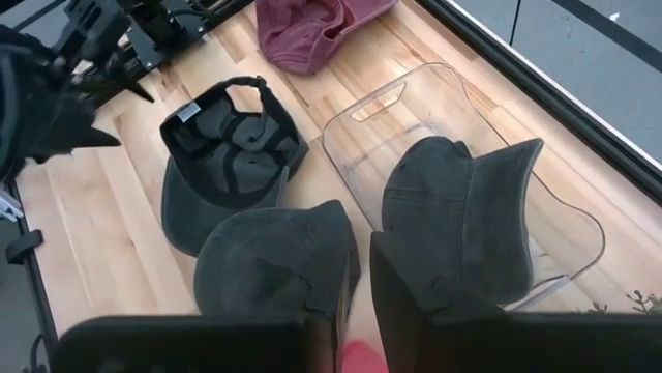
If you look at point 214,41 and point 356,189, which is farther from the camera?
point 214,41

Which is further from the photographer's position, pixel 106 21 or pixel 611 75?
pixel 611 75

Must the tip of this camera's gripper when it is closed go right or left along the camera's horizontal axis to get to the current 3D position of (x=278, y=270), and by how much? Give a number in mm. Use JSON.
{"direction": "left", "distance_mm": 65}

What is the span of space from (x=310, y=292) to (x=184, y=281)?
0.454m

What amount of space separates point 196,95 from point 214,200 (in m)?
0.207

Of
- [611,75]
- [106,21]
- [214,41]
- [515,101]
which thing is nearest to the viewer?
[106,21]

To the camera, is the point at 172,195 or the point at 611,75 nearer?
the point at 172,195

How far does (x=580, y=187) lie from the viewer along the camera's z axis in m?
0.404

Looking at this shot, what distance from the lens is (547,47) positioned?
1398 mm

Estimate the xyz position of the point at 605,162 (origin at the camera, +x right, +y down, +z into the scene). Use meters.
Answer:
(0.341, -0.033, 0.408)

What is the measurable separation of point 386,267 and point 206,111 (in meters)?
0.464

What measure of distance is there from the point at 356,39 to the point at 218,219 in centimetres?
35.1

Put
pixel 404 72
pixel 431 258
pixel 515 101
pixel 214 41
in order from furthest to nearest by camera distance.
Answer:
1. pixel 214 41
2. pixel 404 72
3. pixel 515 101
4. pixel 431 258

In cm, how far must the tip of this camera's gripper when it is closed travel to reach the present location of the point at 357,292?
32.4

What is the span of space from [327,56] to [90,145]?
14.06 inches

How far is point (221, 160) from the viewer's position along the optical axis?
0.490 metres

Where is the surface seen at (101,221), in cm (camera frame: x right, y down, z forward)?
(-35.4, 5.0, 52.0)

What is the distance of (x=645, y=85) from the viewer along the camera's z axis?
1.277m

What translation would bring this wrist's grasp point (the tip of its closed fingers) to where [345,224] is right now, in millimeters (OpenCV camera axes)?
(9, 20, 260)

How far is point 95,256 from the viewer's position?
501 mm

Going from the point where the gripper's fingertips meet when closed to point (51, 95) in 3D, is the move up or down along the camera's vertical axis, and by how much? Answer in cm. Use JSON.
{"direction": "up", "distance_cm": 8.6}

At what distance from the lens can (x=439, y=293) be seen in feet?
0.217

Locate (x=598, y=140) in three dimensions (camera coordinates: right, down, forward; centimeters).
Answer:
(33.1, -6.0, 40.7)

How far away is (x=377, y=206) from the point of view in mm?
444

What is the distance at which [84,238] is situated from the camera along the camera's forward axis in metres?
0.515

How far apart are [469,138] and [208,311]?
1.309 feet

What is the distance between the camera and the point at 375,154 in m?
0.467
